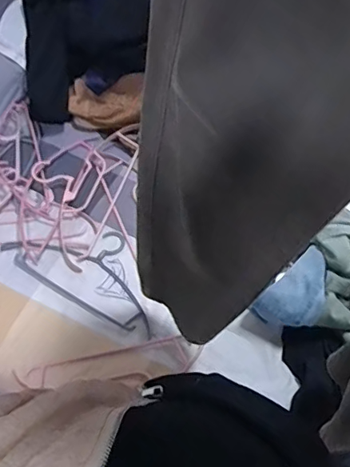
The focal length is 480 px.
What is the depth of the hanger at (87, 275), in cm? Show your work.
Endpoints: (1, 243), (155, 335)
True size ≈ 40.8 cm
Size in pixels = √((155 - 1)² + (335 - 243)²) = 179 px
Distance from the camera = focal length · true size / size in pixels = 480 · 40.8 / 179 = 109.4 cm
